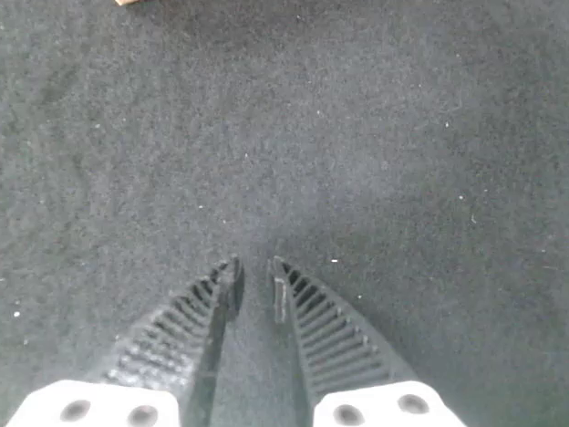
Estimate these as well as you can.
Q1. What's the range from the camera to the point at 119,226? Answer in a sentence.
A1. The distance from the camera to the point at 119,226 is 157 mm.

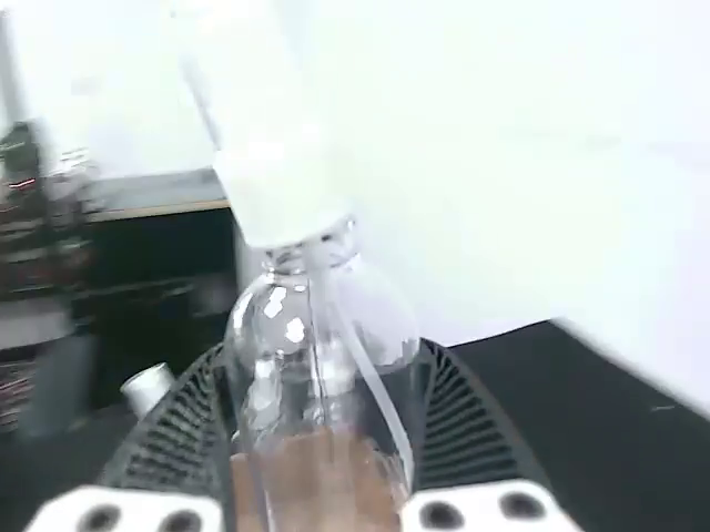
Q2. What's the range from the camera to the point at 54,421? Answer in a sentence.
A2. The distance from the camera to the point at 54,421 is 424 mm.

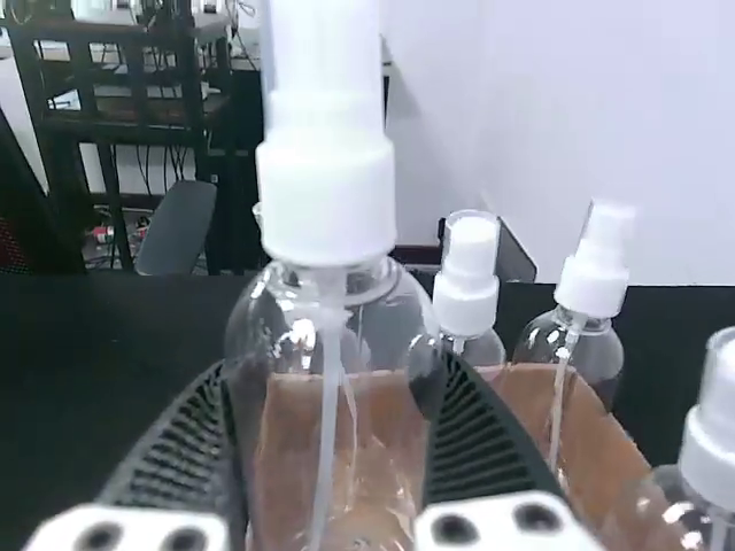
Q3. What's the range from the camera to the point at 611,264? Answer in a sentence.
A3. The distance from the camera to the point at 611,264 is 181 mm.

